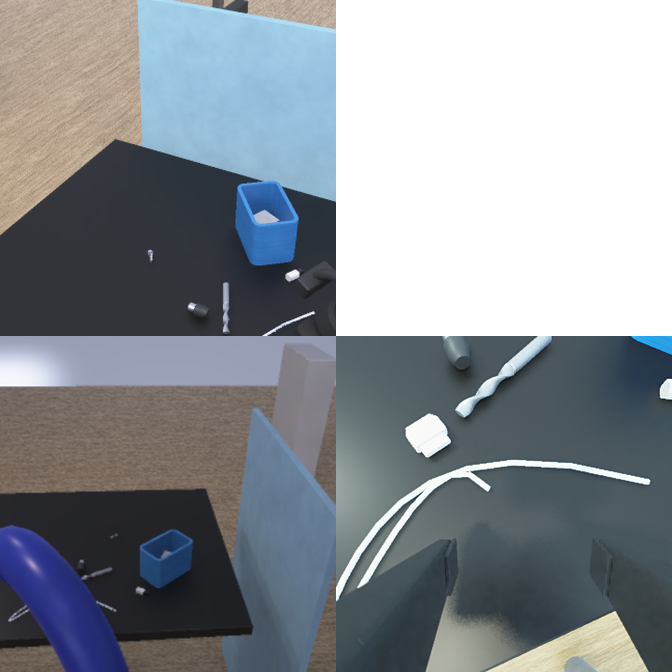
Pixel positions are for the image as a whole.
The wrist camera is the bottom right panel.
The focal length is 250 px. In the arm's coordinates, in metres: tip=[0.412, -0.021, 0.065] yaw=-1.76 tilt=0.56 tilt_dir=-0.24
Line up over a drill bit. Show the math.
Drill bit: pixel (504, 373)
Where the gripper would land: (513, 563)
Error right in the image ≈ -0.006 m
Error up in the image ≈ 0.149 m
Image right, in the arm's axes = (cos(yaw), sin(yaw)) = (cos(-1.76), sin(-1.76)) = (-0.188, -0.982)
Image up, in the arm's axes = (-sin(yaw), cos(yaw)) = (0.982, -0.188)
Move = error right × image right + error up × image up = -0.006 × (-0.188, -0.982) + 0.149 × (0.982, -0.188) = (0.147, -0.022) m
New position = tip + move = (0.412, -0.021) + (0.147, -0.022) = (0.559, -0.043) m
Distance to move = √(0.147² + (-0.022)²) = 0.149 m
Lined up already (within 0.02 m)? 0.149 ≥ 0.02, so no
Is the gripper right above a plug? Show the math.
Plug: pixel (427, 435)
Where the gripper would land: (513, 563)
Error right in the image ≈ -0.063 m
Error up in the image ≈ 0.092 m
Image right, in the arm's axes = (cos(yaw), sin(yaw)) = (cos(-1.76), sin(-1.76)) = (-0.188, -0.982)
Image up, in the arm's axes = (-sin(yaw), cos(yaw)) = (0.982, -0.188)
Move = error right × image right + error up × image up = -0.063 × (-0.188, -0.982) + 0.092 × (0.982, -0.188) = (0.102, 0.045) m
New position = tip + move = (0.412, -0.021) + (0.102, 0.045) = (0.514, 0.024) m
Distance to move = √(0.102² + 0.045²) = 0.111 m
Lined up (within 0.02 m)? 0.111 ≥ 0.02, so no
